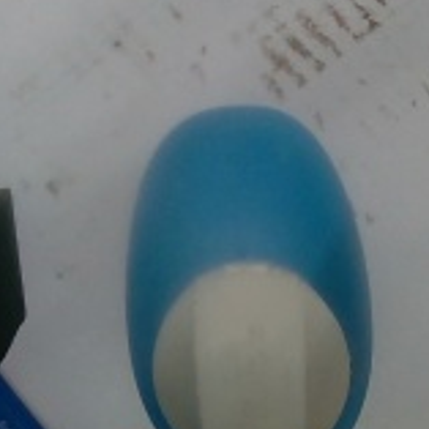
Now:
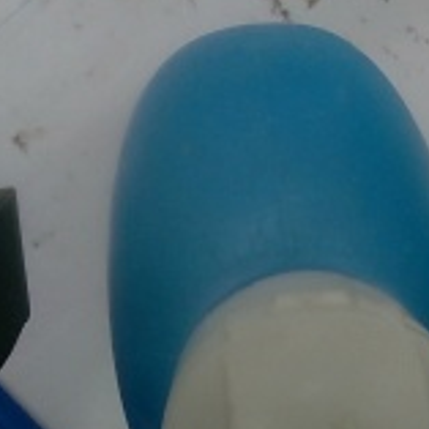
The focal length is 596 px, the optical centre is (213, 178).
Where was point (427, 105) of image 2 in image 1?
[396, 171]
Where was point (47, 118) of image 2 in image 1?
[77, 169]
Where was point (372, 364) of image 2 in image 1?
[275, 304]
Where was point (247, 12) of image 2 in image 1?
[247, 89]
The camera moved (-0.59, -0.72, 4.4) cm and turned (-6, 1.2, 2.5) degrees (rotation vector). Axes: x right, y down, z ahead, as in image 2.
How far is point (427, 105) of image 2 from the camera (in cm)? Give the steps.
Same point in image 1: (396, 171)
Lens distortion: small
Corrected for the turn = (396, 171) rotated by (6, -1.2, -2.5) degrees = (382, 101)
Disparity in x = 382 - 427 = -45 px
Pixels from centre = 382 - 213 = 169 px
Depth = (focal length * move right - pixels from centre * move ahead) / disparity = (596 * (-0.59) - 169 * 4.4) / (-45) = (-351.64 - 743.6) / (-45) = -1095.24 / (-45) = 24.3 cm
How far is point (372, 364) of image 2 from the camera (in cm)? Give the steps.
Same point in image 1: (275, 304)
Lens distortion: small
Corrected for the turn = (275, 304) rotated by (6, -1.2, -2.5) degrees = (265, 237)
Disparity in y = 237 - 364 = -127 px
Pixels from centre = 237 - 178 = 59 px
Depth = (focal length * move down - pixels from centre * move ahead) / disparity = (596 * (-0.72) - 59 * 4.4) / (-127) = (-429.12 - 259.6) / (-127) = -688.72 / (-127) = 5.4 cm
